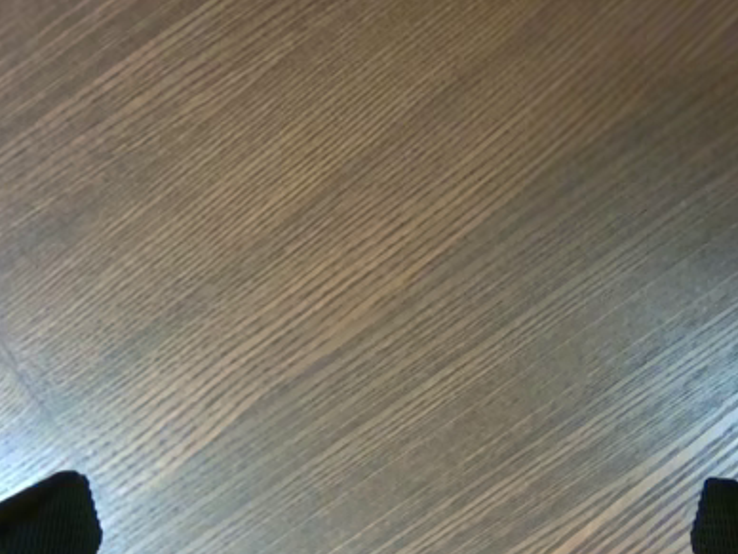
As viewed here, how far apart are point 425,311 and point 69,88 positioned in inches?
6.59

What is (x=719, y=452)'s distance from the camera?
24.4cm

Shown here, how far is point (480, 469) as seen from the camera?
0.246m

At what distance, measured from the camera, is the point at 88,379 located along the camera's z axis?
9.82 inches

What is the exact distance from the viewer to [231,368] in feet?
0.813

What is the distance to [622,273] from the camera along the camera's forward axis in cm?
24.5

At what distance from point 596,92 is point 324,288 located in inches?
5.35

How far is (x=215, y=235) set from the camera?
24.9 centimetres

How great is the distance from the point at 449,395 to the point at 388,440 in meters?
0.030

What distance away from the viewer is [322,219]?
248 millimetres

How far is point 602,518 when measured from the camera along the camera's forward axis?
245mm

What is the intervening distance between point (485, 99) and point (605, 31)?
2.25 inches

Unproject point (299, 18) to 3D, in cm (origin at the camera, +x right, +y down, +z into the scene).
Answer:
(-2.8, -10.4, 24.9)

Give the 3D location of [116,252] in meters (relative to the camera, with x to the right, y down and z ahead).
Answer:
(-0.100, -0.010, 0.249)

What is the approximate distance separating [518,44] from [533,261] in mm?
88

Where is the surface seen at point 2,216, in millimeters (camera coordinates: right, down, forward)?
(-145, -24, 251)

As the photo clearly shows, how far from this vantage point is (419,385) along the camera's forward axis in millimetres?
246

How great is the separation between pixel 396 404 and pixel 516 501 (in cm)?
6.2
